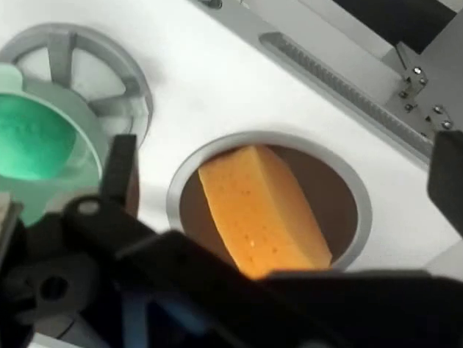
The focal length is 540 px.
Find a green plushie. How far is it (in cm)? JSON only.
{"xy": [23, 134], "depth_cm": 33.8}
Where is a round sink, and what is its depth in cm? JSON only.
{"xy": [364, 201], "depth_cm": 41.8}
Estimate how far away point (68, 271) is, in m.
0.10
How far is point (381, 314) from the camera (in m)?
0.08
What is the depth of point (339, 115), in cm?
39.1
